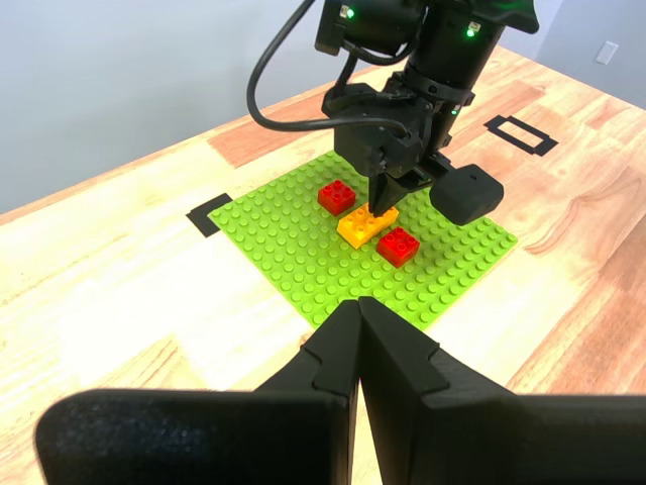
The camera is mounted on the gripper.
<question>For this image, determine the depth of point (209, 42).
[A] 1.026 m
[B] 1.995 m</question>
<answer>[A] 1.026 m</answer>
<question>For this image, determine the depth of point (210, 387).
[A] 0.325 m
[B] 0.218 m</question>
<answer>[A] 0.325 m</answer>
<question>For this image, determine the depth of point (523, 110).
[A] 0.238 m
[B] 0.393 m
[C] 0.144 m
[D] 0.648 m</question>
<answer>[D] 0.648 m</answer>
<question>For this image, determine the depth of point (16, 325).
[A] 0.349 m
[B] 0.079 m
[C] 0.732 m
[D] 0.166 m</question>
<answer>[A] 0.349 m</answer>
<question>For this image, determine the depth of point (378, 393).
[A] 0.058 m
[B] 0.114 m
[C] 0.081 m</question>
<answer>[C] 0.081 m</answer>
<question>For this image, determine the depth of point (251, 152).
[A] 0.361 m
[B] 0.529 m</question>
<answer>[B] 0.529 m</answer>
